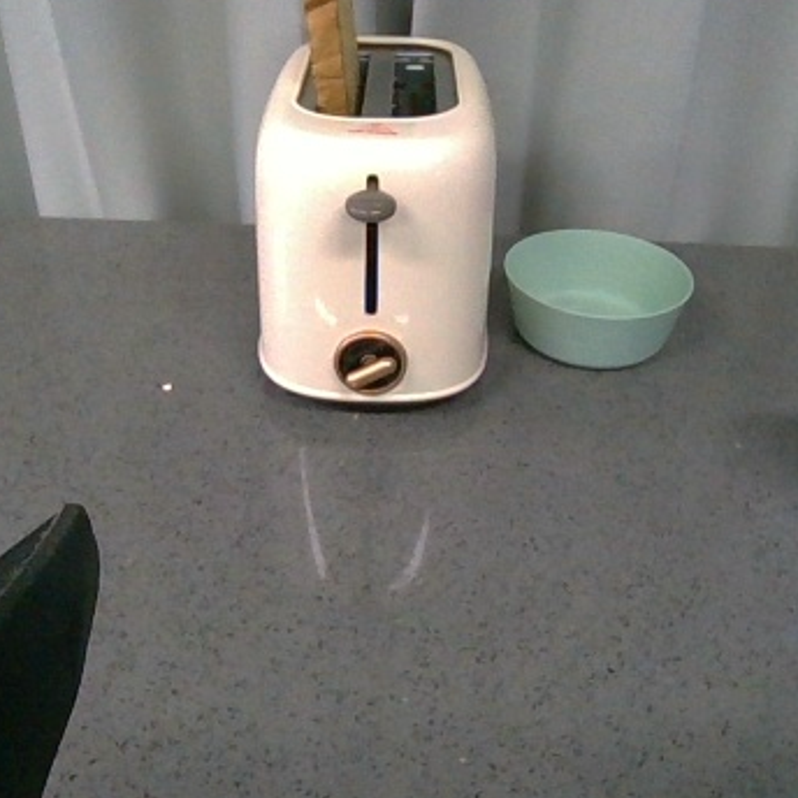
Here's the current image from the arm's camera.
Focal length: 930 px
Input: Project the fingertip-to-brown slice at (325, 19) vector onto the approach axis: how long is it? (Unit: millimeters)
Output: 434 millimeters
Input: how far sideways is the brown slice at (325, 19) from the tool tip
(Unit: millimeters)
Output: 34 millimeters left
